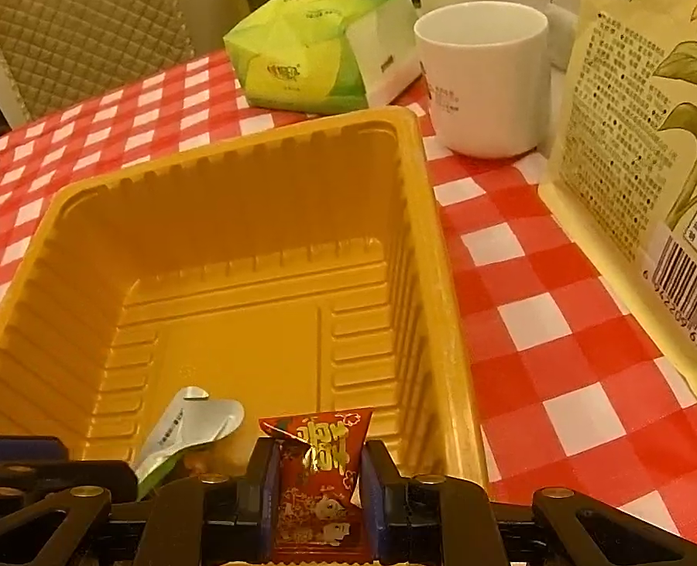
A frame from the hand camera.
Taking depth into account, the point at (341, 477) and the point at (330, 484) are 0.3 centimeters apart.
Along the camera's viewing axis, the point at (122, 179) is 31.1 centimeters out.
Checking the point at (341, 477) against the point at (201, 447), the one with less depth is the point at (341, 477).
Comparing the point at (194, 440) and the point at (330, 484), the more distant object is the point at (194, 440).
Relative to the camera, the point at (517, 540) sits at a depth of 8.4 centimeters.
